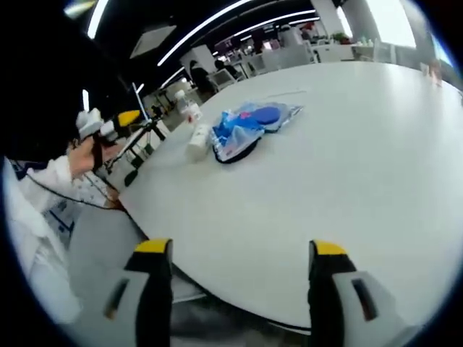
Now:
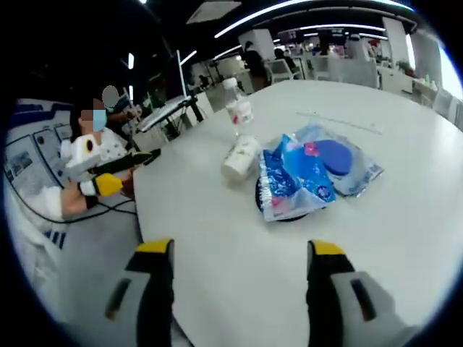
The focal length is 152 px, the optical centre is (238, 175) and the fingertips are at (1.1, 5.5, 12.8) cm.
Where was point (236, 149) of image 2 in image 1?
[194, 133]
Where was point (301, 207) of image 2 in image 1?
[242, 143]
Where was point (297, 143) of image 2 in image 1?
[234, 115]
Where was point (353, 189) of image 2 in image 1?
[279, 125]
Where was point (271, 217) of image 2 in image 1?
[225, 157]
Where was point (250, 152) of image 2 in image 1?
[204, 132]
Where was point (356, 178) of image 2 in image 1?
[282, 119]
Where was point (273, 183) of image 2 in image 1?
[222, 141]
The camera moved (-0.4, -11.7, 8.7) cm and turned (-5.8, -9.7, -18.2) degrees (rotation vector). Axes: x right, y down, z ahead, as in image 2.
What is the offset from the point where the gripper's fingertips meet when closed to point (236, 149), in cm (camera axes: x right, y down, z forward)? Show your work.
In image 1: (194, 133)
Lens distortion: too large to triangulate
Estimated depth ≈ 28.0 cm
Right of the camera = (x - centre x) * depth / focal length = (236 - 238) * 28.0 / 152 = -0.4 cm
Down from the camera = (y - centre y) * depth / focal length = (149 - 175) * 28.0 / 152 = -4.8 cm
Offset = (right, down, depth) - fingertips = (-0.4, -4.8, 28.0) - (1.1, 5.5, 12.8) = (-1.5, -10.3, 15.2) cm
If I closed now, would that point be between the fingertips? no
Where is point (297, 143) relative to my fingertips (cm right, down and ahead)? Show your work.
In image 1: (234, 115)
Lens distortion: too large to triangulate
Estimated depth ≈ 25.1 cm
Right of the camera ≈ 10.5 cm
Down from the camera ≈ -5.7 cm
Offset = (right, down, depth) - fingertips = (10.5, -5.7, 25.1) - (1.1, 5.5, 12.8) = (9.4, -11.2, 12.3) cm
If I closed now, would that point be between the fingertips? no
